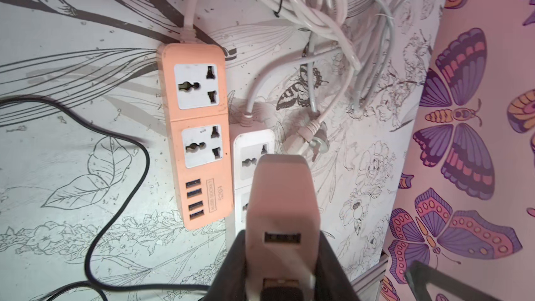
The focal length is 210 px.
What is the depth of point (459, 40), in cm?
45.6
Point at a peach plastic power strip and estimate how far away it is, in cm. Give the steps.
Pixel: (190, 64)
Endpoints: (189, 44), (210, 222)
Span in the image = sqrt((210 - 189)^2 + (222 - 44)^2) = 179 px
True span ≈ 15.8 cm
Depth = focal length * true span / span in the image = 210 * 15.8 / 179 = 18.5 cm
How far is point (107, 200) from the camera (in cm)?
18.3
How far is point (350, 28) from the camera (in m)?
0.307
